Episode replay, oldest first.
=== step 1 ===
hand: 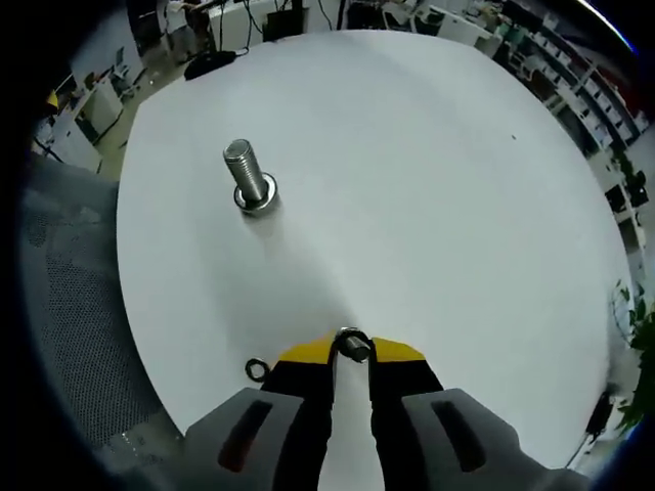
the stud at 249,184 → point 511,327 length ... 26.3 cm
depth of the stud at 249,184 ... 13.6 cm
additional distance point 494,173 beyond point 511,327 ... 6.0 cm
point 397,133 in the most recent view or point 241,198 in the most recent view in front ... Point 241,198 in the most recent view
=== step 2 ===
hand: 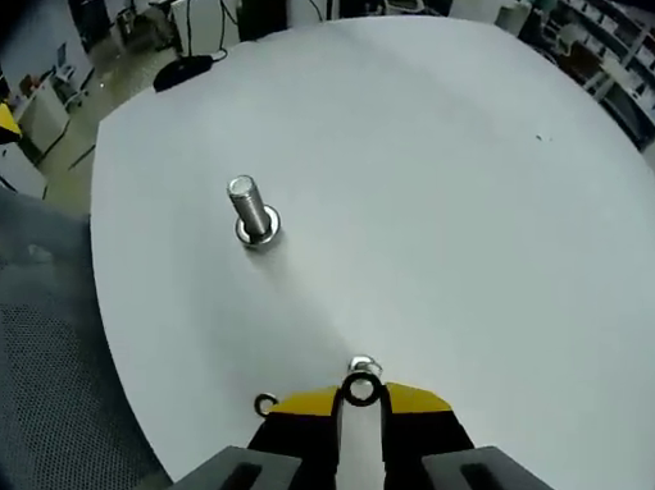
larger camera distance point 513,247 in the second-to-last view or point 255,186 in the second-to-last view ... Point 513,247 in the second-to-last view
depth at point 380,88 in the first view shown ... 24.6 cm
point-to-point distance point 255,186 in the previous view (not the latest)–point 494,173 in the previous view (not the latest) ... 26.8 cm
